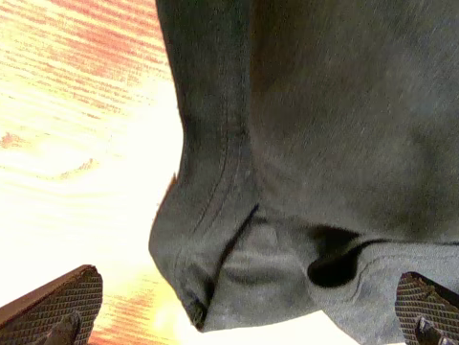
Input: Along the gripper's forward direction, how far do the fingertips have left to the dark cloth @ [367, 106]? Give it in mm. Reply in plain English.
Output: For the fingertips to be even with the dark cloth @ [367, 106], the arm must advance 46 mm.
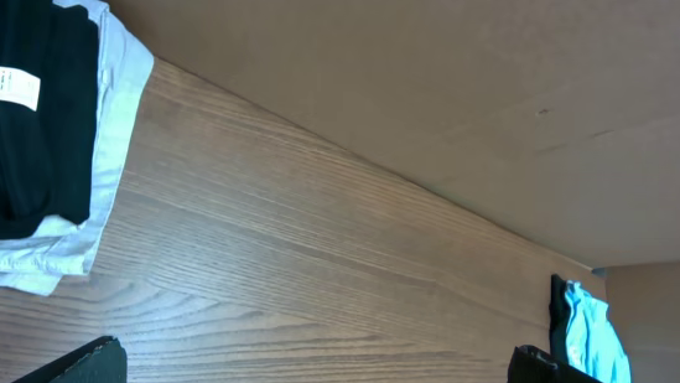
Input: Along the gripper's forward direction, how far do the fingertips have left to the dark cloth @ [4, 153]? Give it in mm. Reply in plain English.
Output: For the fingertips to be even with the dark cloth @ [4, 153], the arm must advance 189 mm.
